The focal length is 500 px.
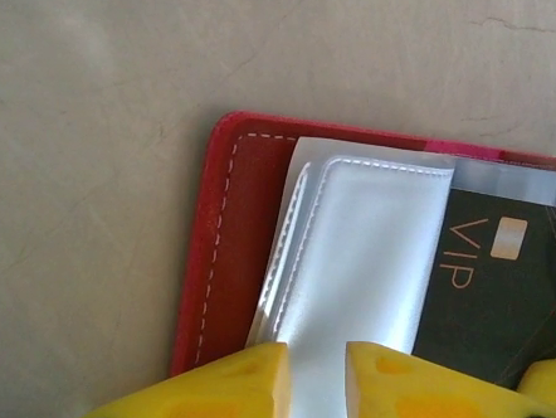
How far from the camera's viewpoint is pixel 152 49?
0.068 meters

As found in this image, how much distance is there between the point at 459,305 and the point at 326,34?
0.253 ft

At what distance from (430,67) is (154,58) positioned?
2.77 inches

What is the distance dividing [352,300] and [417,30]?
0.060m

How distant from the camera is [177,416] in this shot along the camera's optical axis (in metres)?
0.072

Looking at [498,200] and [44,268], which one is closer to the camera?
[44,268]

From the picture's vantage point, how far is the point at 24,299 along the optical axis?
6.7 cm

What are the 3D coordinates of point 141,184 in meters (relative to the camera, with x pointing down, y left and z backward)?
(-0.004, 0.020, -0.073)

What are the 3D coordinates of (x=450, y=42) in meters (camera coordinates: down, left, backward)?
(-0.041, -0.042, -0.115)

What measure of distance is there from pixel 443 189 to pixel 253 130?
0.167 feet

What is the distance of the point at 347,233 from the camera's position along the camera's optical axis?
9.3cm

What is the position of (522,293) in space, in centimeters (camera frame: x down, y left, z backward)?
(2.3, -6.6, -12.9)

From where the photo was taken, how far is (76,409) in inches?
3.01

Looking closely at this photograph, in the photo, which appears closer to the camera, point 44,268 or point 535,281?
point 44,268

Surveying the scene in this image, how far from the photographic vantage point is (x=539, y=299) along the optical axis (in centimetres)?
13.0

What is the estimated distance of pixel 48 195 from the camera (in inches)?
2.56

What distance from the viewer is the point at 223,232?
8.0cm

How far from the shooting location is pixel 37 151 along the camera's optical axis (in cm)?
6.2

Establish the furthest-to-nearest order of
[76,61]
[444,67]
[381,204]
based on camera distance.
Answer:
1. [444,67]
2. [381,204]
3. [76,61]

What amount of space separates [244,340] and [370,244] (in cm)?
3.0

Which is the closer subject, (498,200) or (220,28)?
(220,28)

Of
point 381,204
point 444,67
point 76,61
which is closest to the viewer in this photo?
point 76,61
